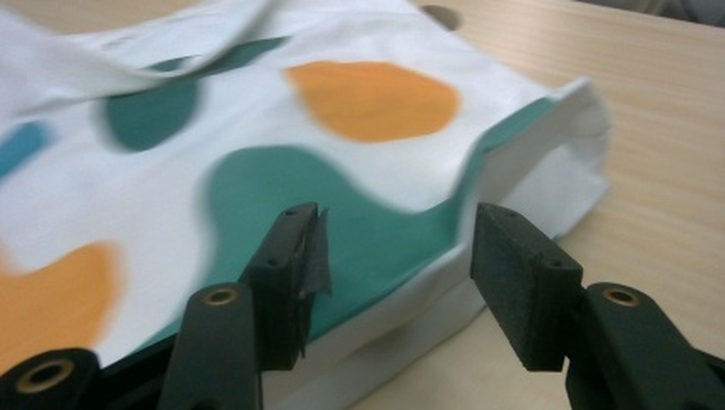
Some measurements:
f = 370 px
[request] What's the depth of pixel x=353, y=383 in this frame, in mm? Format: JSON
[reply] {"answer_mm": 150}
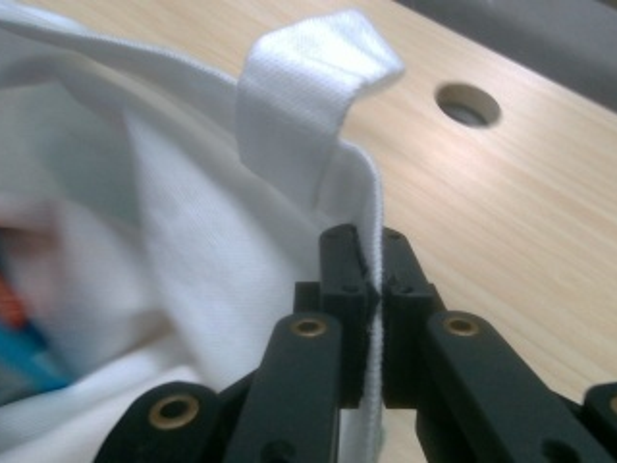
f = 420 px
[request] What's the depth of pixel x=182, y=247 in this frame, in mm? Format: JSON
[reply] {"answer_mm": 170}
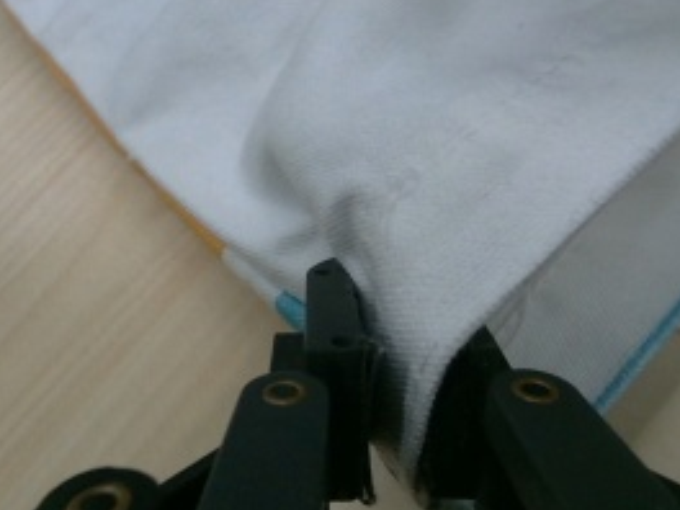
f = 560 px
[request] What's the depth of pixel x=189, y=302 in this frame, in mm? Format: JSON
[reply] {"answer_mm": 166}
